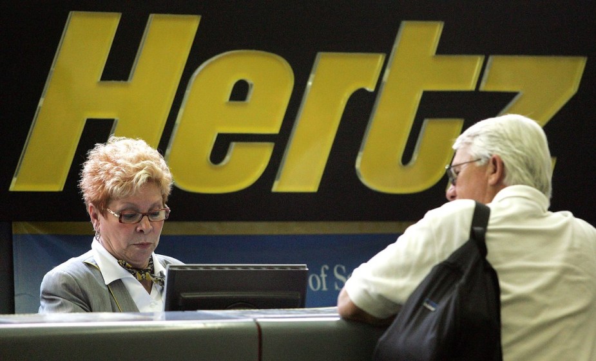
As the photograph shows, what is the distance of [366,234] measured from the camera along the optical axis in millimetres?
10508

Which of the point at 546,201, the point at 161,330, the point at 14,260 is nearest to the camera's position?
the point at 161,330

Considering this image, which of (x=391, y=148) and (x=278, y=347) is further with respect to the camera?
(x=391, y=148)

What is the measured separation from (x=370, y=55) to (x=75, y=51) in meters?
1.98

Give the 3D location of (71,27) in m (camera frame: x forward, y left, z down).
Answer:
(9.07, 1.28, -0.87)

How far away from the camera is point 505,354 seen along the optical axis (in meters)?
3.76

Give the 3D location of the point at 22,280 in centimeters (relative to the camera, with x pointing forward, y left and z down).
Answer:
(920, 158, 58)

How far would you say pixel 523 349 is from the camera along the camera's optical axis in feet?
12.4

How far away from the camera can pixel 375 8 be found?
9930 millimetres

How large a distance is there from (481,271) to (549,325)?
274mm

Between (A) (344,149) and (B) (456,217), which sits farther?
(A) (344,149)

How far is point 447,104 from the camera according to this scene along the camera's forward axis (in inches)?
411

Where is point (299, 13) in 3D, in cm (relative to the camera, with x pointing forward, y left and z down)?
(973, -1, -102)

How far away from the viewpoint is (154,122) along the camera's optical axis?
31.5 feet

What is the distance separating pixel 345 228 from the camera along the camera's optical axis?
34.2 feet

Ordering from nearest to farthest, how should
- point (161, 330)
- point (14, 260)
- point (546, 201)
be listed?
point (161, 330), point (546, 201), point (14, 260)

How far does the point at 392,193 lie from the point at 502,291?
663cm

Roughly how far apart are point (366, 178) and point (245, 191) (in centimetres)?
84

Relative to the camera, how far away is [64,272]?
5730 mm

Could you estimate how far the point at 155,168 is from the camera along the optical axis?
6312mm

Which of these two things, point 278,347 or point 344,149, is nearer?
point 278,347

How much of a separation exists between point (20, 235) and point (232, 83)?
64.0 inches

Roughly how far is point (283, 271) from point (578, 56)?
6268mm
